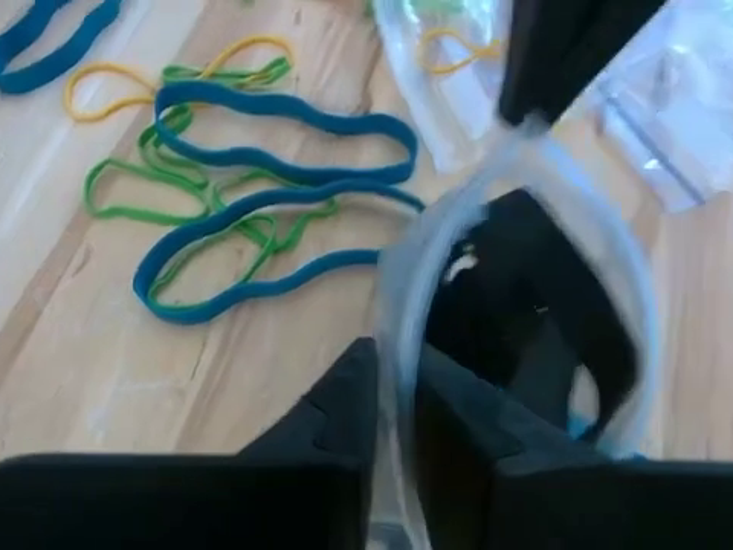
How far away from the viewer does point (345, 45) sit in centimetres? Format: JSON
Answer:
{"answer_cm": 32.8}
How far away from the viewer does point (645, 181) sit in centimetres? Format: JSON
Answer:
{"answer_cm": 29.5}
How far away from the viewer does point (151, 399) sit in centimetres? Format: JSON
Answer:
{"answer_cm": 22.7}
How far away from the viewer does point (686, 249) sit in centimetres? Format: JSON
Answer:
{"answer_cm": 27.8}
How far away from the viewer does point (726, 396) sit in centimetres? Format: JSON
Answer:
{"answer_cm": 24.6}
